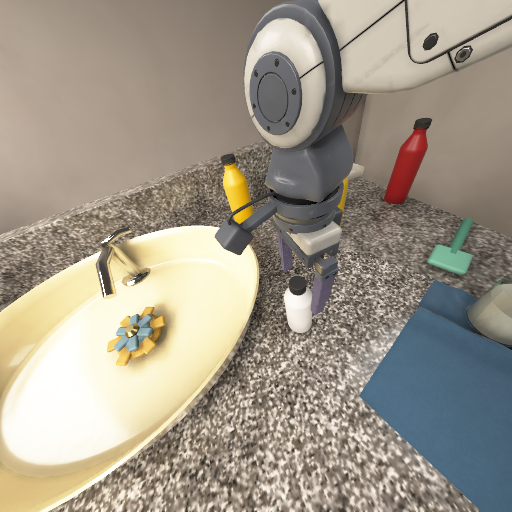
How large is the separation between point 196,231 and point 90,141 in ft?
2.072

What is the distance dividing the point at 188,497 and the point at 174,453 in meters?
0.060

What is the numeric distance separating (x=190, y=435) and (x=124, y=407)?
152mm

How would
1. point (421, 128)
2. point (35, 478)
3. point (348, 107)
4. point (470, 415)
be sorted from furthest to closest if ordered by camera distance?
point (421, 128) > point (35, 478) > point (470, 415) > point (348, 107)

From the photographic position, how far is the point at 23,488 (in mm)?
304

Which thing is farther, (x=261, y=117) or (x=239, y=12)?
(x=239, y=12)

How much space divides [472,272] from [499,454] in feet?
1.126

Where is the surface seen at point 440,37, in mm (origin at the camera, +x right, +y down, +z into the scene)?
(65, -77, 66)

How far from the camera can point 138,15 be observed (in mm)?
619

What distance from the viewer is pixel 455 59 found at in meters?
0.068

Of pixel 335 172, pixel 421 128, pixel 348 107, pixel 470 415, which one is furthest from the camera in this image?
pixel 421 128

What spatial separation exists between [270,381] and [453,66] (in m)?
0.439

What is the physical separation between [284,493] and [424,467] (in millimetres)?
202

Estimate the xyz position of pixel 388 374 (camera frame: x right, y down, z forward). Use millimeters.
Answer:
(241, 216, 343)

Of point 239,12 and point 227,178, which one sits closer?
point 227,178

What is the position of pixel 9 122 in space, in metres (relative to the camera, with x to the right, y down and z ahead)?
(-0.842, -0.456, 0.643)

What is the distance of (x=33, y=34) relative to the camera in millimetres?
564

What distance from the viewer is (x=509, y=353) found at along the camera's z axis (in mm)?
312

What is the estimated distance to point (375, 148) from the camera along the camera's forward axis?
119.2 cm

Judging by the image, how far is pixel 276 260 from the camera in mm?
583

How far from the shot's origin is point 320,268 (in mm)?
191

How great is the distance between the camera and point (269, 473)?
0.950 ft
